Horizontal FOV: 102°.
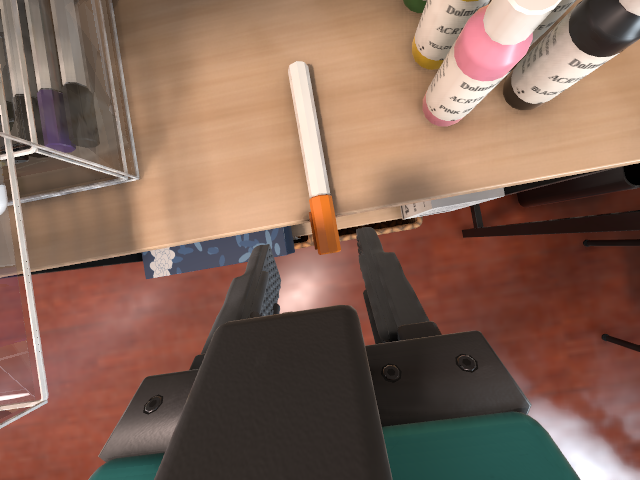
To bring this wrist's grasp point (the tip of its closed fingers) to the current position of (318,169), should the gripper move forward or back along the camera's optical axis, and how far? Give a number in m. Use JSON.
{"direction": "forward", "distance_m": 0.033}

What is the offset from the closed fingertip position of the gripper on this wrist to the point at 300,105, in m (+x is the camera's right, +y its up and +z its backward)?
(-0.012, 0.109, -0.034)

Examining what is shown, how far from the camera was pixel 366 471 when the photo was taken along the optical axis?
3.1cm

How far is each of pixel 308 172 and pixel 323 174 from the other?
11mm

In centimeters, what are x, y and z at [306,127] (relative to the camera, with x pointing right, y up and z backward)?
(-1.0, 8.3, -19.1)

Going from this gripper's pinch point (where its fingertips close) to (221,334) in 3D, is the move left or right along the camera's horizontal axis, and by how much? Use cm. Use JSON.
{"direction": "left", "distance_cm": 1.8}

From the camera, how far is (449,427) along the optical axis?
0.051 meters

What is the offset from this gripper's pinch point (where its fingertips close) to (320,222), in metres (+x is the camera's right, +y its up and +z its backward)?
(0.002, 0.022, -0.031)

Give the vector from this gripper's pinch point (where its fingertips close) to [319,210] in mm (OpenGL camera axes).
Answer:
(2, 31, -31)

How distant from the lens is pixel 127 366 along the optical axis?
1.062 meters

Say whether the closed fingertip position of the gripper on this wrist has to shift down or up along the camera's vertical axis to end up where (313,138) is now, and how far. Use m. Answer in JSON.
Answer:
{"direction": "up", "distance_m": 0.084}

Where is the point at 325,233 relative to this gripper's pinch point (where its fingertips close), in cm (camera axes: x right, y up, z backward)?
(0.6, 1.4, -3.0)

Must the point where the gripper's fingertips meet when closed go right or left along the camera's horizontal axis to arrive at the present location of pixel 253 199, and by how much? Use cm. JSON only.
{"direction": "left", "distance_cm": 5.1}

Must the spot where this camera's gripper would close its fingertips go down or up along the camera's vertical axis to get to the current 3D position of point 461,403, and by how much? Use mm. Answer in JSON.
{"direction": "down", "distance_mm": 25}

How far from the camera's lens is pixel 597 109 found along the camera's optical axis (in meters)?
0.191

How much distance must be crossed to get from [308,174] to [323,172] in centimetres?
1.1

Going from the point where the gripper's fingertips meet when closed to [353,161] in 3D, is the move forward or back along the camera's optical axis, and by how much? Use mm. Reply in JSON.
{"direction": "forward", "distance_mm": 46}

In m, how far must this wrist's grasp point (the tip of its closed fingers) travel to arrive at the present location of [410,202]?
0.093

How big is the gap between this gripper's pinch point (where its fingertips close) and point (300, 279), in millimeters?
873

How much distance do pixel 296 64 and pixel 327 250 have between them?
5.48 inches
